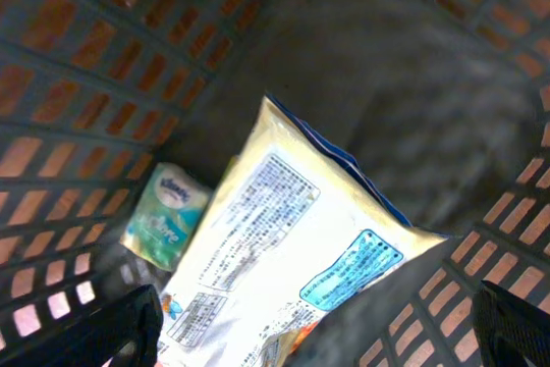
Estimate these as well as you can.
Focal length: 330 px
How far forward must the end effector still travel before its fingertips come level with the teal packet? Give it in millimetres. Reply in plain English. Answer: The fingertips would come level with the teal packet after a forward move of 155 millimeters.
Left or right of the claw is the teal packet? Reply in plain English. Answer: With the gripper as reference, the teal packet sits to the left.
